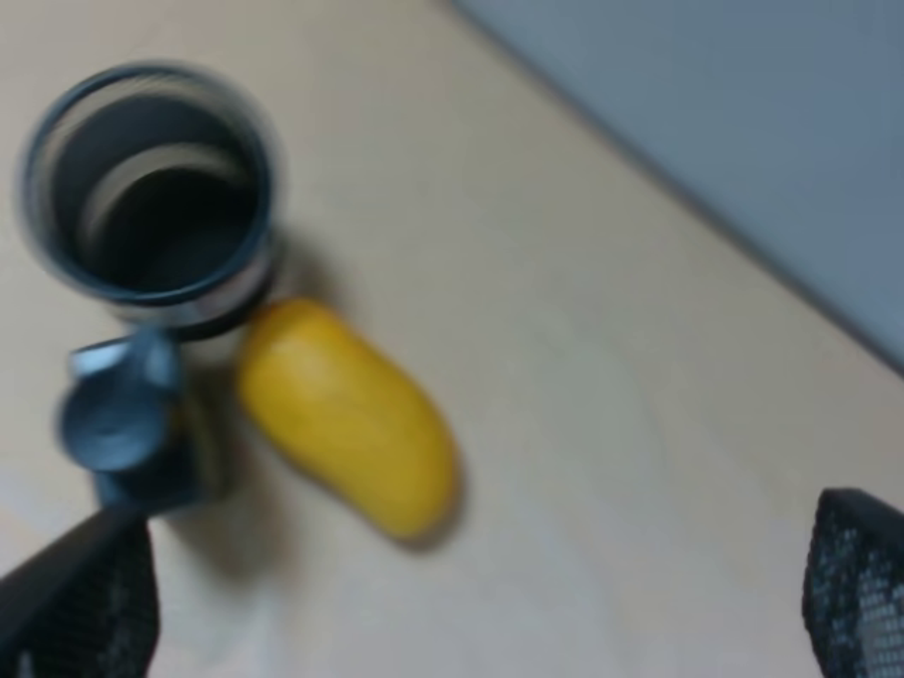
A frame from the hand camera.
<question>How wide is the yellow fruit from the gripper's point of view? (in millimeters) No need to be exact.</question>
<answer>58 millimeters.</answer>
